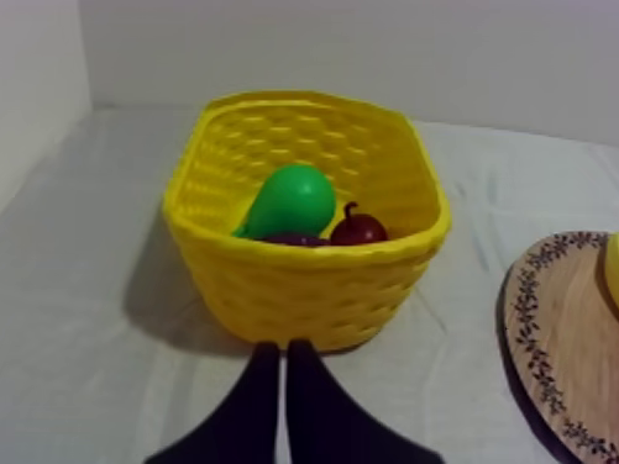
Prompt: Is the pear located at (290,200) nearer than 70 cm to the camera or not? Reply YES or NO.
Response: YES

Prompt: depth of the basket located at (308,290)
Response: Approximately 27.9 cm.

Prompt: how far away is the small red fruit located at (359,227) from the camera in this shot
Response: I'd say 39.8 cm.

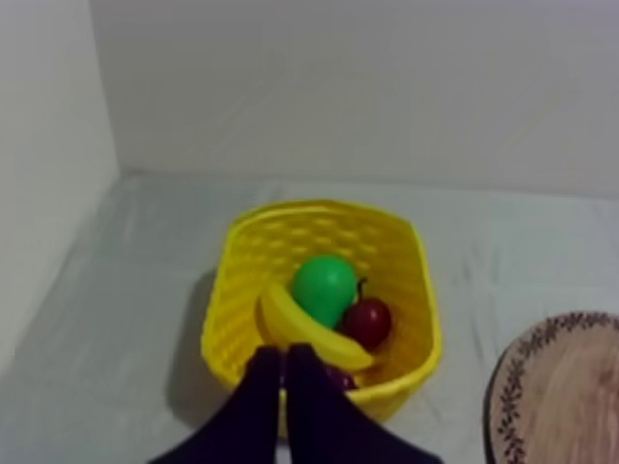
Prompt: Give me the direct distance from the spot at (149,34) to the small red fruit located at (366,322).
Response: Close to 49.2 cm.

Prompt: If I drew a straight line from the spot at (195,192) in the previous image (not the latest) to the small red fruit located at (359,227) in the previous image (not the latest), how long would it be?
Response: It's about 13.8 cm.

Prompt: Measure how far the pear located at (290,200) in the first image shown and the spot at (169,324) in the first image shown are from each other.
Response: Best guess: 14.4 cm.

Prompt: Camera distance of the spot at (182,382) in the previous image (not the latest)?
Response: 31.2 cm or so.

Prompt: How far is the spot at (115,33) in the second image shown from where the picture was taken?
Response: Approximately 61.7 cm.

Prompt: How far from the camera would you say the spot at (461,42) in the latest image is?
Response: 59.7 cm or so.

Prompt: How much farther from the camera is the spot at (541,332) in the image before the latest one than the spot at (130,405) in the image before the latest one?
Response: Depth difference is 5.6 cm.

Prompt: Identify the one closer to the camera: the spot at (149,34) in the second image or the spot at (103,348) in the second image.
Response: The spot at (103,348) in the second image is the nearer one.

